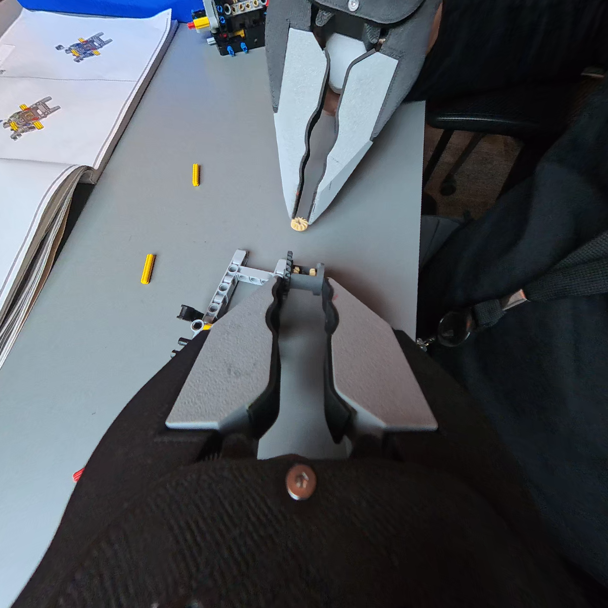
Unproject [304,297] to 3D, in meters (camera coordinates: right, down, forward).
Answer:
(0.000, -0.005, 0.177)

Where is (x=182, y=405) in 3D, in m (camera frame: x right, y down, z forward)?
(-0.032, 0.027, 0.068)

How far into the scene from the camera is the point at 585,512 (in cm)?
12.7

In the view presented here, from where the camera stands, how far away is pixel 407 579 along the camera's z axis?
3.9 centimetres

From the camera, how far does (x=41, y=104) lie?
0.838ft

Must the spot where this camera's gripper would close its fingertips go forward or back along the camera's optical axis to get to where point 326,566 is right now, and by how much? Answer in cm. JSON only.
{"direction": "back", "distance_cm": 11.2}

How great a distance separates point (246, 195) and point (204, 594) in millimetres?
223

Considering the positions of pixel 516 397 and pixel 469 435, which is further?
pixel 516 397

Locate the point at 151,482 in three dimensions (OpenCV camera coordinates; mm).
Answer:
(-32, 37, 53)

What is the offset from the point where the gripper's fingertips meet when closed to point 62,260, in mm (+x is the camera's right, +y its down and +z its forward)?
(-179, -17, 38)

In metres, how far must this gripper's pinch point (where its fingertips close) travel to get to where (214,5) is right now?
0.33

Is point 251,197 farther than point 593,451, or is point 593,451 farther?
point 251,197

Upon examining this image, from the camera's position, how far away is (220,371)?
7.8 cm

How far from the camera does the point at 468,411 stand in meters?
0.07

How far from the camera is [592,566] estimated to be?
0.13m

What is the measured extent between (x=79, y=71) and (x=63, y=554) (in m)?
0.43

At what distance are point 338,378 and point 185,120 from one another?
0.974 ft

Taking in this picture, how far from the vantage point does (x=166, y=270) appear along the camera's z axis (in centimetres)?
18.7

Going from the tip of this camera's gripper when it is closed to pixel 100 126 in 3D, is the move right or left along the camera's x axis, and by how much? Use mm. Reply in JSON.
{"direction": "left", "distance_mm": 192}

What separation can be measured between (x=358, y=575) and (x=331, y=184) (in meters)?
0.18

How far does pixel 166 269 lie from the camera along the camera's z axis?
18.7 cm

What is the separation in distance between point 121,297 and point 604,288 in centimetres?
27.7

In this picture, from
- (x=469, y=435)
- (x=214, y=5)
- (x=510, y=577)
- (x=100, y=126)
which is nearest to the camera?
(x=510, y=577)

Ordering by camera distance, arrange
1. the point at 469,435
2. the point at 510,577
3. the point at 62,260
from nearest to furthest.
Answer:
the point at 510,577 → the point at 469,435 → the point at 62,260

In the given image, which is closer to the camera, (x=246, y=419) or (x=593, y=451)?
(x=246, y=419)

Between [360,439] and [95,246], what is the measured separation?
0.758 ft

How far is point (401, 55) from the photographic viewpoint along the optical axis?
0.14 metres
